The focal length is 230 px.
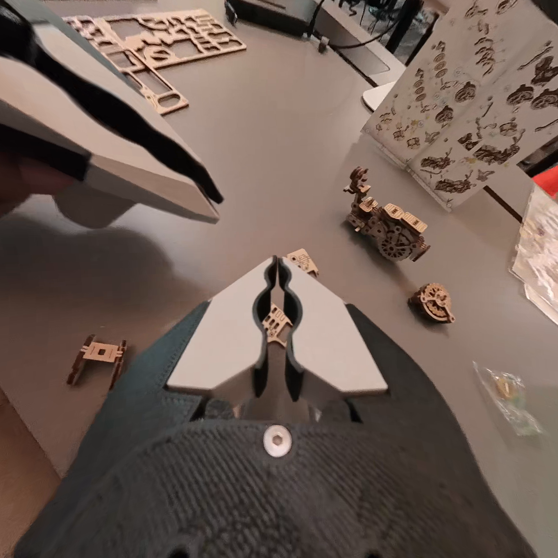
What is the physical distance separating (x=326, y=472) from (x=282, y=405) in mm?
134

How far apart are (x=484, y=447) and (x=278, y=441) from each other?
257 millimetres

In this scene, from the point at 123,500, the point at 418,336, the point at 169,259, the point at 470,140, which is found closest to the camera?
the point at 123,500

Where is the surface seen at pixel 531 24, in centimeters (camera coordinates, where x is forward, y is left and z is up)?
(22.8, -24.7, 24.8)

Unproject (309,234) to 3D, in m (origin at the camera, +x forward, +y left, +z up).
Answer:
(0.240, -0.031, 0.045)

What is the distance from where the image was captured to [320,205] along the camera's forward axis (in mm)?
262

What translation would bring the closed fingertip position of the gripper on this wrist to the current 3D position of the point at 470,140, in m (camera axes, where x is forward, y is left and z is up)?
(0.138, -0.237, 0.157)

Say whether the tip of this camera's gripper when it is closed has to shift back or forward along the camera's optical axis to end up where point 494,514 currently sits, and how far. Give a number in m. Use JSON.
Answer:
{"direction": "back", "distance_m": 0.109}

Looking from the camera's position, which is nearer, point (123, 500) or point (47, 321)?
point (123, 500)

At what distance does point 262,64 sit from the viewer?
13.45 inches

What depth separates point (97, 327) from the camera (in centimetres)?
15.4

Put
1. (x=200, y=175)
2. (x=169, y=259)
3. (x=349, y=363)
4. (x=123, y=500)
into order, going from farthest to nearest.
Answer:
1. (x=169, y=259)
2. (x=200, y=175)
3. (x=349, y=363)
4. (x=123, y=500)

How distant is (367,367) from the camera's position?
0.07 metres

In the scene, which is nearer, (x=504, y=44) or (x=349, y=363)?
(x=349, y=363)

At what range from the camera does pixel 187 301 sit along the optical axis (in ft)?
0.58

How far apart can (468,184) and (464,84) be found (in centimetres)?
11.3

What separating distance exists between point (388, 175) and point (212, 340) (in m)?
0.34

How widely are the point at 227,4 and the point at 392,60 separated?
35.5cm

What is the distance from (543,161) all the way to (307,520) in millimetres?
2158

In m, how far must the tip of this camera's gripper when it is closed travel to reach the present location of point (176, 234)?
0.10

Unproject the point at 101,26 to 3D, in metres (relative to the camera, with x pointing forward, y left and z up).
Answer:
(0.264, 0.200, 0.286)

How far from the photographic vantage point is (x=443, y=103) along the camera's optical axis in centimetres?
28.6

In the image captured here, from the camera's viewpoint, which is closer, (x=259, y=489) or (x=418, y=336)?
(x=259, y=489)

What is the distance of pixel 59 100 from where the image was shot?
89mm

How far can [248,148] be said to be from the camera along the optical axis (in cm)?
26.3

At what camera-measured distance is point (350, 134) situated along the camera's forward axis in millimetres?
338

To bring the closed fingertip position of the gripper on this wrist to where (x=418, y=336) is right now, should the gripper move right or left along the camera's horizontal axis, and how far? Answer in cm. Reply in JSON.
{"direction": "right", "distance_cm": 13.7}
